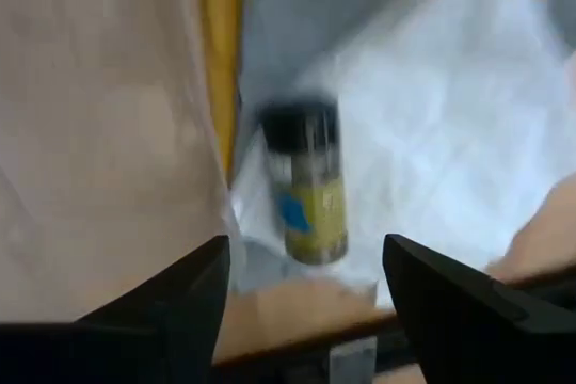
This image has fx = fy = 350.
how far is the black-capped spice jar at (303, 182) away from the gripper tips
About 98 millimeters.
